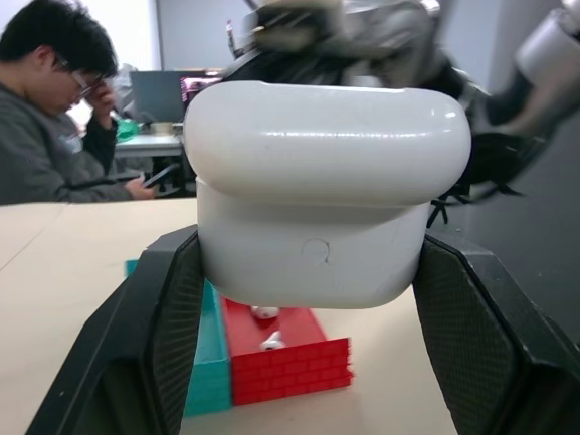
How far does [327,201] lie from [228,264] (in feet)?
0.09

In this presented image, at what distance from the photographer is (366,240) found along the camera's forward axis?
0.08 m

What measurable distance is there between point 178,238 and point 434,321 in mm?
59

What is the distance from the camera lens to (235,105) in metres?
0.07

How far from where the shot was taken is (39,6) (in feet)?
2.67

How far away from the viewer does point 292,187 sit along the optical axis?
0.07 metres

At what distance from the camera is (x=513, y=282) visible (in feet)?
0.23

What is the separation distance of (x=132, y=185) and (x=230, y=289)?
0.95 m

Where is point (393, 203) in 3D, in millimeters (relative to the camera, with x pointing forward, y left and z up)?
(77, -20, 3)

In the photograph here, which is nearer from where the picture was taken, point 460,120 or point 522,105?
point 460,120

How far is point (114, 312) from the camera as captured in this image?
6.5 cm

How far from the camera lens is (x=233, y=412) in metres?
0.23

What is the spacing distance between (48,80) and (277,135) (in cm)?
98.6

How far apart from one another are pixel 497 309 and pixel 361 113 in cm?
4.1

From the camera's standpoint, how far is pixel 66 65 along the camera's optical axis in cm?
85.4

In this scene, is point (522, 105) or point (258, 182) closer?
point (258, 182)

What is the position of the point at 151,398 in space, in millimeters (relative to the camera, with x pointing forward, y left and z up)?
(61, 22, -28)

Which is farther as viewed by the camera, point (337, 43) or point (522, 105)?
point (522, 105)

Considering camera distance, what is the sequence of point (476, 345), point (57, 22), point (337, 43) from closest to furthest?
point (476, 345), point (337, 43), point (57, 22)

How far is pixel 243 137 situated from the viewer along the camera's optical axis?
7.1 cm

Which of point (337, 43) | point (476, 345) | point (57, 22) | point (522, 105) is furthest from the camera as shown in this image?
point (57, 22)

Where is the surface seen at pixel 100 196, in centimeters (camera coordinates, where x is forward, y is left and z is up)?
(90.5, 43.8, 4.9)

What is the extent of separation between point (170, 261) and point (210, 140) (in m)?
0.03
